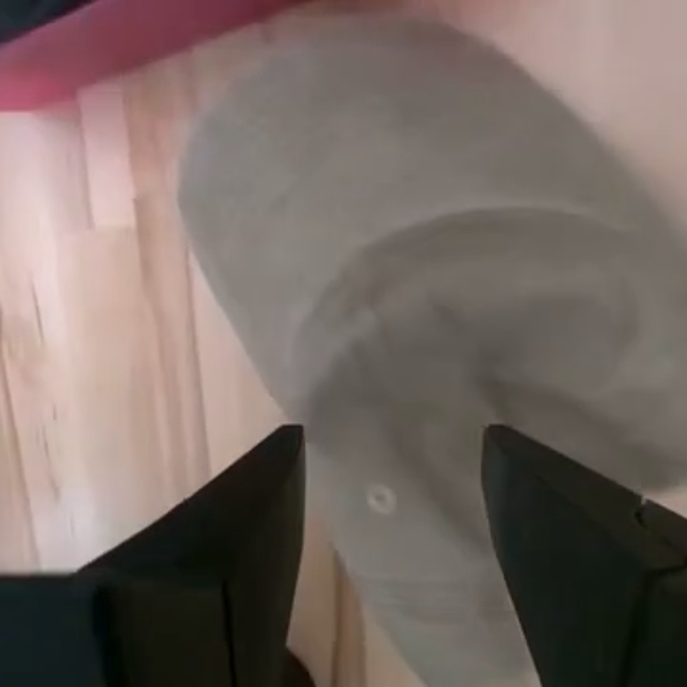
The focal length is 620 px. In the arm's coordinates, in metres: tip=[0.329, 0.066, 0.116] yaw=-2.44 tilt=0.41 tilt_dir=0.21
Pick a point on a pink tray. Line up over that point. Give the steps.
Pink tray: pixel (12, 69)
Where the gripper would land: (470, 377)
Offset right in the image ~ -0.160 m
Offset up in the image ~ 0.100 m
Image right, in the arm's axes = (cos(yaw), sin(yaw)) = (cos(-2.44), sin(-2.44)) = (-0.764, -0.645)
Image up, in the arm's axes = (-sin(yaw), cos(yaw)) = (0.645, -0.764)
Move = offset right * image right + offset up * image up = -0.160 * (-0.764, -0.645) + 0.100 * (0.645, -0.764) = (0.187, 0.027) m
New position = tip + move = (0.329, 0.066) + (0.187, 0.027) = (0.516, 0.093) m
Length of the move = sqrt(0.187**2 + 0.027**2) = 0.189 m
Already lined up (within 0.02 m)? 0.189 >= 0.02, so no
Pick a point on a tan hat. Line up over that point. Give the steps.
Tan hat: pixel (491, 327)
Where the gripper would land: (470, 377)
Offset right in the image ~ 0.005 m
Offset up in the image ~ 0.014 m
Image right, in the arm's axes = (cos(yaw), sin(yaw)) = (cos(-2.44), sin(-2.44)) = (-0.764, -0.645)
Image up, in the arm's axes = (-sin(yaw), cos(yaw)) = (0.645, -0.764)
Move = offset right * image right + offset up * image up = 0.005 * (-0.764, -0.645) + 0.014 * (0.645, -0.764) = (0.005, -0.014) m
New position = tip + move = (0.329, 0.066) + (0.005, -0.014) = (0.334, 0.052) m
Length of the move = sqrt(0.005**2 + (-0.014)**2) = 0.015 m
Already lined up (within 0.02 m)? 0.015 < 0.02, so yes
